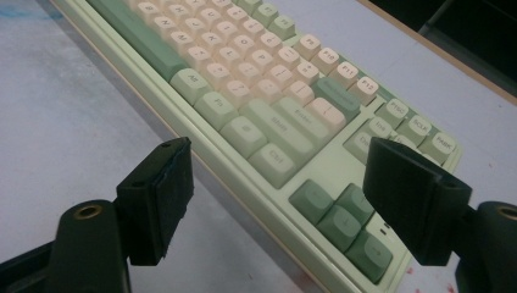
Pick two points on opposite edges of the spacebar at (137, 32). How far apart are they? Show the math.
True size ≈ 1.6 cm
Edge pixels: (129, 42), (145, 25)
Size in the image = √((145 - 129)² + (42 - 25)²) = 23 px
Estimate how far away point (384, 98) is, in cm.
20.8
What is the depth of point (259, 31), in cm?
20.4
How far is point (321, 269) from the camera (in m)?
0.129
